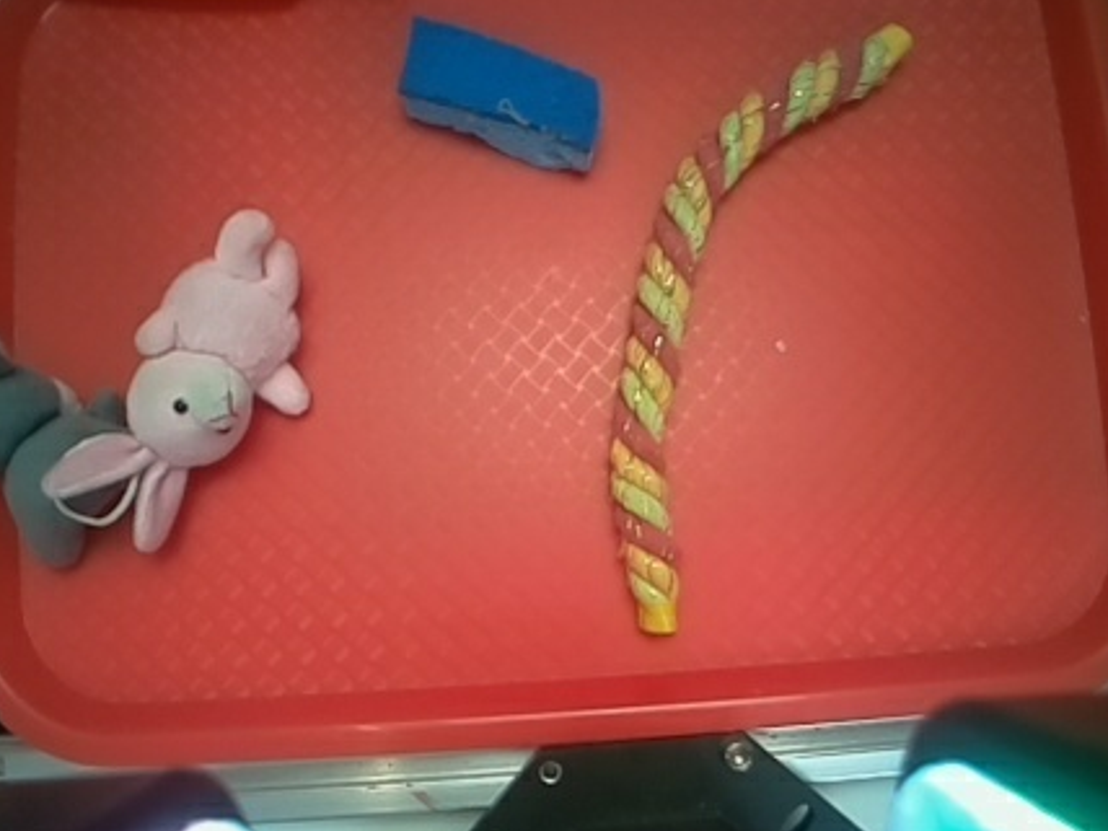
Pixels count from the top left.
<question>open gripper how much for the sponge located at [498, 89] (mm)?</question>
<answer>Around 34 millimetres</answer>
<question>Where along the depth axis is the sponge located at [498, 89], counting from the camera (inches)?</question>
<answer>Around 11 inches</answer>
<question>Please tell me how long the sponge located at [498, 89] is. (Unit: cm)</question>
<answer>Around 7 centimetres</answer>
